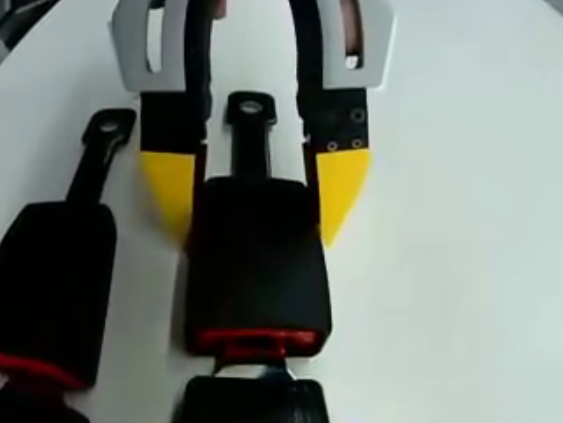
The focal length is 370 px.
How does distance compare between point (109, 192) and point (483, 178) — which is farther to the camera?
point (483, 178)

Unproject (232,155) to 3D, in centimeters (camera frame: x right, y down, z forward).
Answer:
(-2.5, -2.9, 19.1)

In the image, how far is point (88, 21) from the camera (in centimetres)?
29.4

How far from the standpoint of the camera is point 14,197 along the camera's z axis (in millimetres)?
170

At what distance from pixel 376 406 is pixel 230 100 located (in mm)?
184

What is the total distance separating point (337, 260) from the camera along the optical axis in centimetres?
17.6

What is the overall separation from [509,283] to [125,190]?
0.726ft

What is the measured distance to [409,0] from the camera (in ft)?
1.404

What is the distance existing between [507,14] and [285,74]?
600 mm

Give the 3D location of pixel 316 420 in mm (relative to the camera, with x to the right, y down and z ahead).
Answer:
(13, 66, 106)

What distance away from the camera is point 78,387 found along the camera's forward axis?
10.9cm

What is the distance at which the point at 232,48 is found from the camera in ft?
0.905

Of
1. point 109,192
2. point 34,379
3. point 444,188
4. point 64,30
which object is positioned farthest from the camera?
point 64,30

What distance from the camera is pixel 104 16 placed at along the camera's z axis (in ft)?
0.984

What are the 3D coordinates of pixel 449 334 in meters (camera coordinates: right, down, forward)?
(0.084, 0.058, 0.162)

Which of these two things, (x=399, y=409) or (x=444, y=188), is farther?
(x=444, y=188)

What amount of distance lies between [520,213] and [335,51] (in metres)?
0.183

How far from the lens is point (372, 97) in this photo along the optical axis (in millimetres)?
261

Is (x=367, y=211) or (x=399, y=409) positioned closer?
(x=399, y=409)

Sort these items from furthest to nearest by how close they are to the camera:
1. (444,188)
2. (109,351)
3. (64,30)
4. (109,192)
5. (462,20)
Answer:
1. (462,20)
2. (64,30)
3. (444,188)
4. (109,192)
5. (109,351)

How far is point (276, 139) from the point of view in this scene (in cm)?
21.8

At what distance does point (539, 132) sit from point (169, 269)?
1.142ft

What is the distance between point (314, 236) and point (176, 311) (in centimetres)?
6.7
